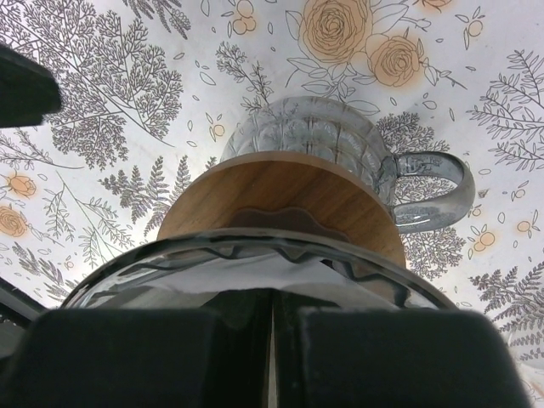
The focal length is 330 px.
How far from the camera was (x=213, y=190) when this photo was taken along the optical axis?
4.74 inches

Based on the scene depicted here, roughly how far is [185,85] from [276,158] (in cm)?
12.5

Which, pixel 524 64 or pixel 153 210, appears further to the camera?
pixel 153 210

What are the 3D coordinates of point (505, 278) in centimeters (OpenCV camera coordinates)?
(17.4, 5.4, 24.9)

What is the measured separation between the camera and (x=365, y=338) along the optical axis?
31 millimetres

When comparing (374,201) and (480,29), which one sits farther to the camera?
(480,29)

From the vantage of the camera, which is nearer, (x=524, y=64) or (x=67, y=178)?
(x=524, y=64)

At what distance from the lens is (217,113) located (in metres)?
0.214

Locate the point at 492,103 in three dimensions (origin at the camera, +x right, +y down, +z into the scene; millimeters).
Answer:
(130, -62, 197)

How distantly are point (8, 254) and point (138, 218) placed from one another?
0.130 meters

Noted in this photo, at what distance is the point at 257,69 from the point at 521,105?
0.159 metres

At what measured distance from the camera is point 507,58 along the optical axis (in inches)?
7.32

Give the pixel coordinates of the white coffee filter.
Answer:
(280,268)

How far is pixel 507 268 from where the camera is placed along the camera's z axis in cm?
24.5

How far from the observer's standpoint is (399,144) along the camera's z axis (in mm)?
212

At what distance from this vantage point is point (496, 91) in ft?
0.636

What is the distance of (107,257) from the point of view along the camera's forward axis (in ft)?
0.893
